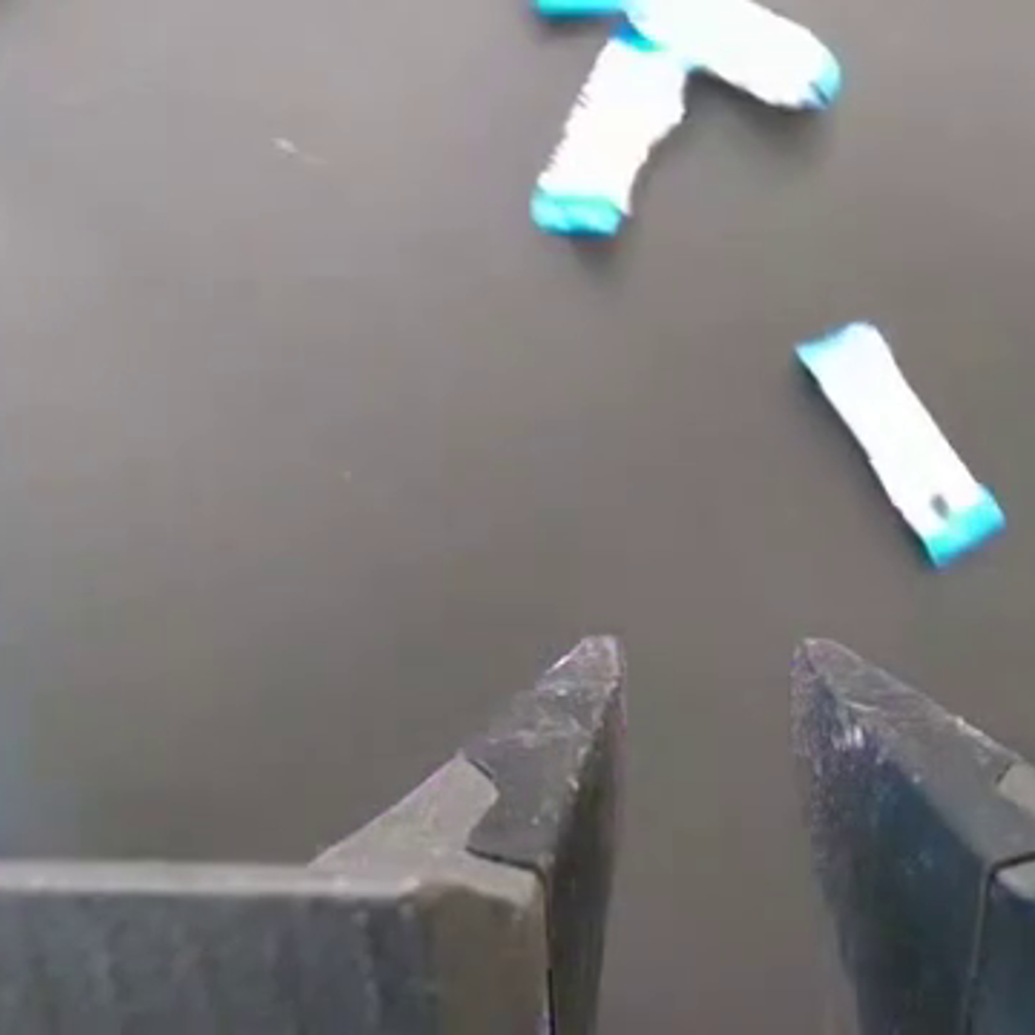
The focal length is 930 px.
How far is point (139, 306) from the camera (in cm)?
32.4
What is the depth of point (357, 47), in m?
0.359
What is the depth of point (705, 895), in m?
0.330
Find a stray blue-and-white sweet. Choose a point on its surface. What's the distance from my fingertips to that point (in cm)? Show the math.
Where the fingertips would meet: at (719, 688), depth ~ 11.0 cm
Stray blue-and-white sweet: at (950, 507), depth ~ 37.0 cm
Forward = object depth - fingertip depth = 37.0 - 11.0 = 26.0 cm
Right of the fingertips ~ 11.6 cm
Down from the fingertips ~ -2.6 cm
Total distance = sqrt(forward**2 + right**2 + down**2) = sqrt(26.0**2 + 11.6**2 + (-2.6)**2) = 28.6 cm
